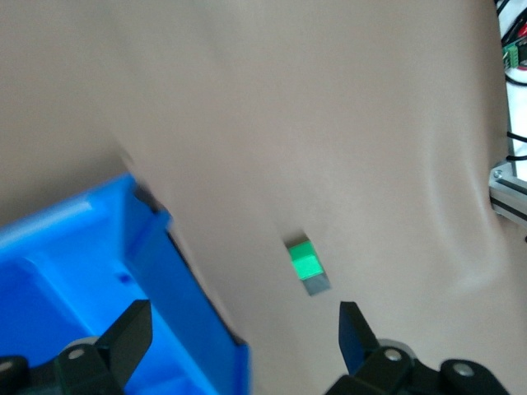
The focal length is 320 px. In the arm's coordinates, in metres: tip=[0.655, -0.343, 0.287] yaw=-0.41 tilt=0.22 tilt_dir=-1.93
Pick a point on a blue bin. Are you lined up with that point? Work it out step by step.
Blue bin: at (97, 253)
Where the gripper would land: (255, 184)
Offset right in the image ~ -0.235 m
Offset up in the image ~ -0.100 m
Image right, in the arm's axes = (cos(yaw), sin(yaw)) = (cos(-0.41), sin(-0.41)) = (0.917, -0.399)
Image up, in the arm's axes = (-sin(yaw), cos(yaw)) = (0.399, 0.917)
Move = offset right * image right + offset up * image up = -0.235 * (0.917, -0.399) + (-0.100) * (0.399, 0.917) = (-0.255, 0.002) m
New position = tip + move = (0.655, -0.343) + (-0.255, 0.002) = (0.400, -0.341) m
Length of the move = sqrt((-0.255)**2 + 0.002**2) = 0.255 m
Lined up (within 0.02 m)? 0.255 >= 0.02, so no
